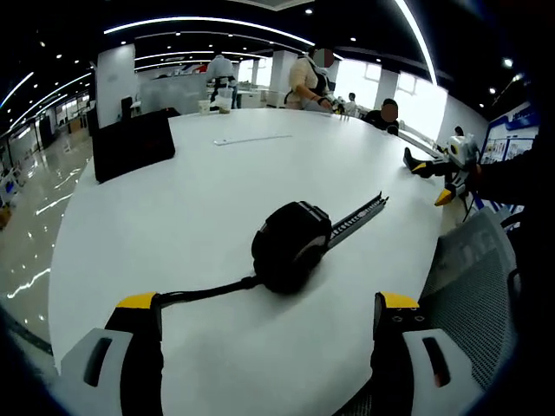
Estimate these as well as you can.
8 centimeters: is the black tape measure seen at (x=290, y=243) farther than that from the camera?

yes

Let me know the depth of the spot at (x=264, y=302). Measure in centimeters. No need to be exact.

18 centimeters

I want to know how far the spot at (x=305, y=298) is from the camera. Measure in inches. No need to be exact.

7 inches

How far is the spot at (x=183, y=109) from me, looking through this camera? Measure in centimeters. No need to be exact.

90 centimeters

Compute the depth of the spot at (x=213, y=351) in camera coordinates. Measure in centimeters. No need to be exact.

13 centimeters

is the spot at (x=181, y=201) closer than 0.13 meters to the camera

no

